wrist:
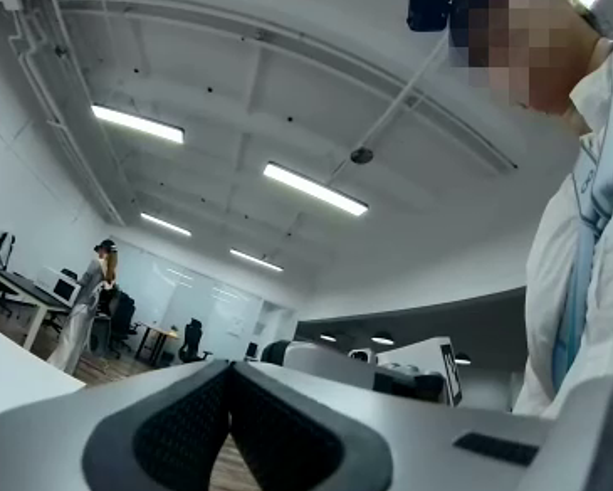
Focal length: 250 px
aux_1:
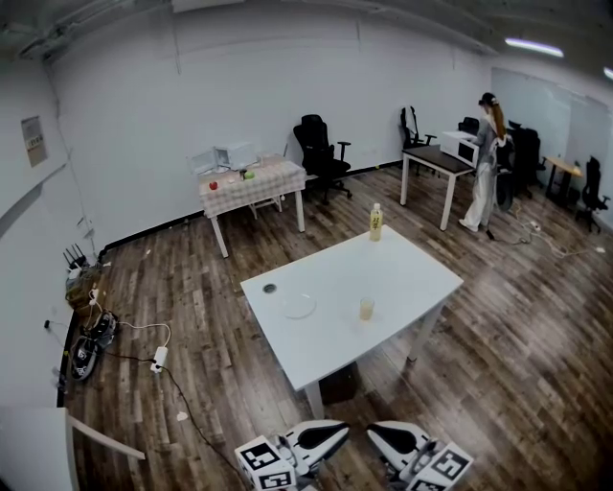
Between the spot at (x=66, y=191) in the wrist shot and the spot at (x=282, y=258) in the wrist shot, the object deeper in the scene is the spot at (x=282, y=258) in the wrist shot.
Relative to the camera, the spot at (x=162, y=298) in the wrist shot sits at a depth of 15.3 feet.
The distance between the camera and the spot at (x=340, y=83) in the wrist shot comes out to 7.7 feet.
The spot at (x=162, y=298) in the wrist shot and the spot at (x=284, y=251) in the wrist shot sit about 9.8 feet from each other.
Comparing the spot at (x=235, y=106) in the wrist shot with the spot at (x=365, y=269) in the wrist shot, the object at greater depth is the spot at (x=365, y=269) in the wrist shot.
